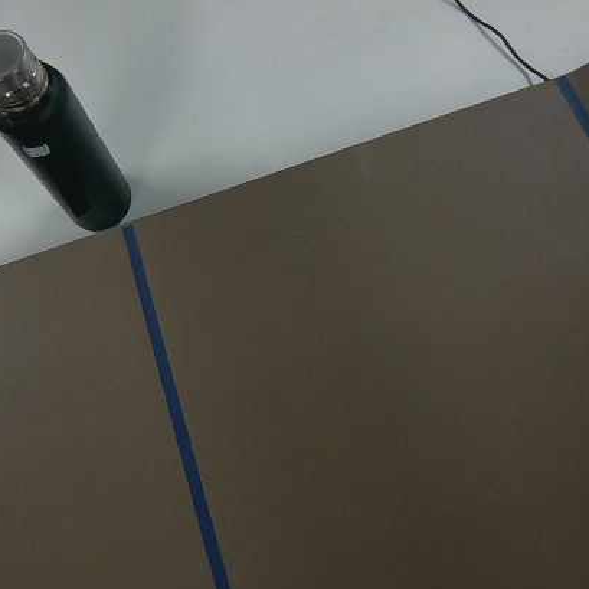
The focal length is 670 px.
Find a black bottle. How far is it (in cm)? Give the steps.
Location: (33, 108)
Edges: (20, 154), (79, 105)
Size in the image = sqrt((79 - 20)^2 + (154 - 105)^2) = 77 px
Physical size: about 6.5 cm
Distance = focal length * physical size / size in the image = 670 * 6.5 / 77 = 56.6 cm
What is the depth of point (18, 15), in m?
0.810
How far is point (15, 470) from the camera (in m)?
0.525
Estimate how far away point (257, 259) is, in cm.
55.9
